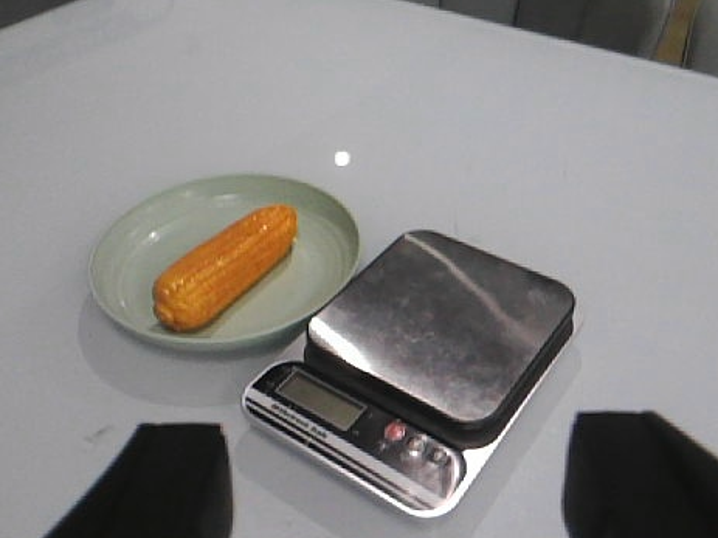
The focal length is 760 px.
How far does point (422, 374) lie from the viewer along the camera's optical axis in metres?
0.449

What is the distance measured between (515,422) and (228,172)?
366mm

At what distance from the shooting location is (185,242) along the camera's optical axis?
1.983 feet

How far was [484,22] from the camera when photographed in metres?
0.952

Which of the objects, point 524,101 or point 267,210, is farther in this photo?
point 524,101

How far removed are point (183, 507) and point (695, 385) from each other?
46.1cm

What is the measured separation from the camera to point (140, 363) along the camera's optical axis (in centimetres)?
51.6

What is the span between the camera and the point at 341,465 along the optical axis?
42.0 centimetres

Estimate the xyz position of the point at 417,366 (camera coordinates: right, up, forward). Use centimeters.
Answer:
(3.5, -5.8, 45.3)

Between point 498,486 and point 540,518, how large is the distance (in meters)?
0.029

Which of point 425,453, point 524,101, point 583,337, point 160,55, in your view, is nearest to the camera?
point 425,453

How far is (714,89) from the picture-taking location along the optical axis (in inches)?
31.77

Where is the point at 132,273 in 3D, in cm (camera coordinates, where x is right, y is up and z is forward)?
(-16.8, -0.3, 57.4)

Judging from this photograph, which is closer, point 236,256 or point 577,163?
point 236,256

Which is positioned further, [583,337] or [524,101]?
[524,101]

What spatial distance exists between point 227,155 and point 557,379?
386 millimetres

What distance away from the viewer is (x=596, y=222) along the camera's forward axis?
0.628 m

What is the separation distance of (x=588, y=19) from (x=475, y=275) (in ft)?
2.434

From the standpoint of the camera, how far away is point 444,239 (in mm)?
548

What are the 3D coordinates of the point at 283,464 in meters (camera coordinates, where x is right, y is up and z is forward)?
(-0.044, -0.114, 0.449)

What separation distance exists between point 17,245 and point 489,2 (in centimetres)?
86.6

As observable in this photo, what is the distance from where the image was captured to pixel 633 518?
0.308 ft

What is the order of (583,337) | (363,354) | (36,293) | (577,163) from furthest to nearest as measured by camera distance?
(577,163)
(36,293)
(583,337)
(363,354)
